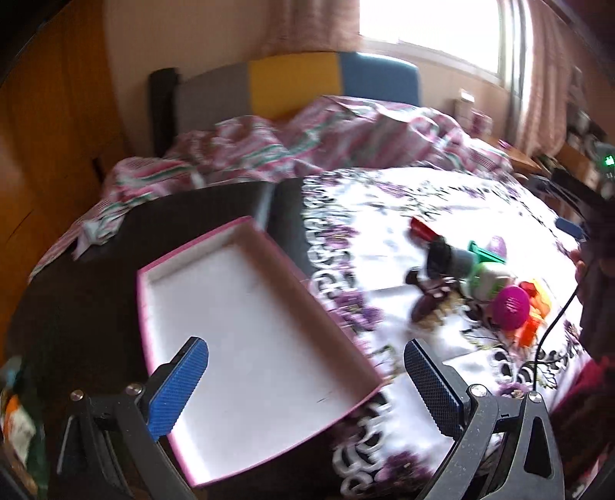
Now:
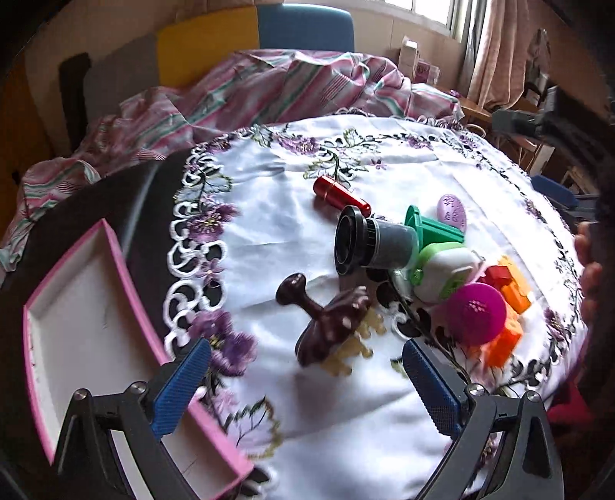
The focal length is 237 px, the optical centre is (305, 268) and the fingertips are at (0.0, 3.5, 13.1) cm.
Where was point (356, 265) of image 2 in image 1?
[439, 273]
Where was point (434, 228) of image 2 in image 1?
[486, 254]
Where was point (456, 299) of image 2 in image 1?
[499, 297]
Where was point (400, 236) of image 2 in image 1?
[465, 257]
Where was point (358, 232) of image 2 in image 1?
[443, 251]
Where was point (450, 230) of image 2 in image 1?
[496, 257]
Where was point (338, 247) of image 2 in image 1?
[429, 261]
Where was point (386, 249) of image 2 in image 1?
[458, 264]
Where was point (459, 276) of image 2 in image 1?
[501, 283]
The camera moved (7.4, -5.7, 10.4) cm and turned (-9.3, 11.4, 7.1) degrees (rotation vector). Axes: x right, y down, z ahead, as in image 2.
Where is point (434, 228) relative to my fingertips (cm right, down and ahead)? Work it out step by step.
In image 1: (486, 254)
Lens distortion: too large to triangulate
Depth: about 20.4 cm
Right of the camera: about 12.6 cm
Down from the camera: about -4.0 cm
From the fingertips = (right, down, depth) - fingertips = (12.6, -4.0, 20.4) - (0.0, 3.5, 13.1) = (12.6, -7.5, 7.3) cm
Between the fingers? no
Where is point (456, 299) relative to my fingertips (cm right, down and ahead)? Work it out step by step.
In image 1: (499, 297)
Lens distortion: noticeable, but triangulation still works here
Without the rotation = (499, 297) rotated by (9.3, -11.4, -7.1) degrees = (430, 239)
Parallax in y = 239 - 299 = -60 px
Pixels from centre = 239 - 268 = -29 px
Depth = (focal length * move down - pixels from centre * move ahead) / parallax = (237 * (-5.7) - (-29) * 10.4) / (-60) = (-1350.9 - (-301.6)) / (-60) = -1049.3 / (-60) = 17.5 cm
Right of the camera: about 13.3 cm
Down from the camera: about 2.6 cm
From the fingertips = (right, down, depth) - fingertips = (13.3, 2.6, 17.5) - (0.0, 3.5, 13.1) = (13.3, -0.9, 4.4) cm
Between the fingers? no
